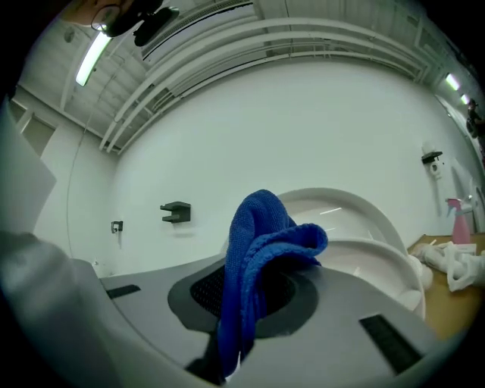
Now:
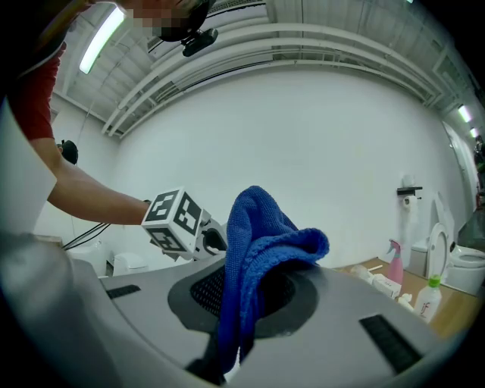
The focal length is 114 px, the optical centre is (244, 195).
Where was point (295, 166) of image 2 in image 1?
[319, 144]
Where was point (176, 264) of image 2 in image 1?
hidden
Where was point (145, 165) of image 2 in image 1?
[142, 175]
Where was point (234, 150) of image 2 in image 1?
[242, 138]
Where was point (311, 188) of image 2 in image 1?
[344, 165]
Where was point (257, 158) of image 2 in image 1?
[272, 141]
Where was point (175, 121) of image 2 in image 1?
[172, 127]
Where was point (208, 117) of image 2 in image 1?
[208, 115]
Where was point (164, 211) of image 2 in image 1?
moved
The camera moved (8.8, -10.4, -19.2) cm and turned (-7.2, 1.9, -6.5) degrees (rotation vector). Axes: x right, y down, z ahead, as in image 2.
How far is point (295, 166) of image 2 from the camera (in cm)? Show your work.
In image 1: (319, 144)
Lens distortion: too large to triangulate
Depth ≈ 69.1 cm
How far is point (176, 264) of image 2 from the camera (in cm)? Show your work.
In image 1: hidden, so can't triangulate
Depth ≈ 78.4 cm
